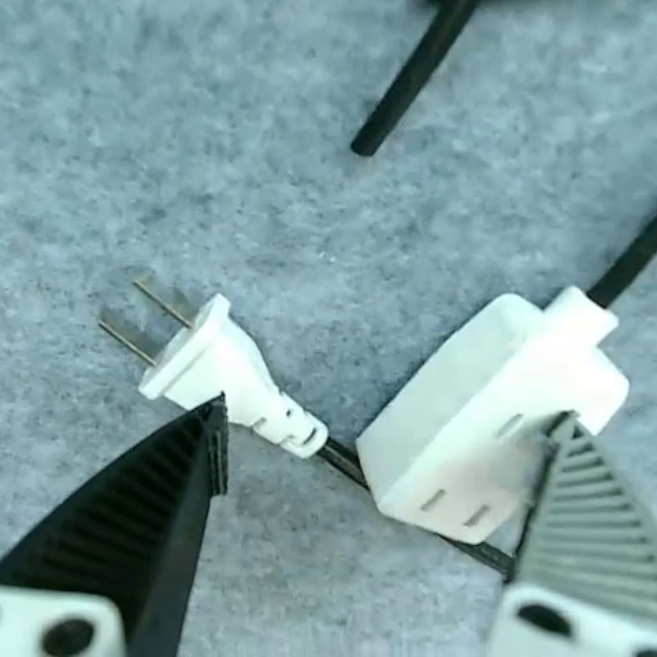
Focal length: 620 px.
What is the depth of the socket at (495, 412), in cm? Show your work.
Physical size ≈ 5.8 cm
Endpoints: (390, 516), (602, 308)
Size in pixels = √((602 - 390)² + (516 - 308)²) = 297 px
Distance = focal length · physical size / size in pixels = 620 · 5.8 / 297 = 12.1 cm
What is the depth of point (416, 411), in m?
0.126
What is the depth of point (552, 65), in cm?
9.8
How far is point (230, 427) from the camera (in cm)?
14.6
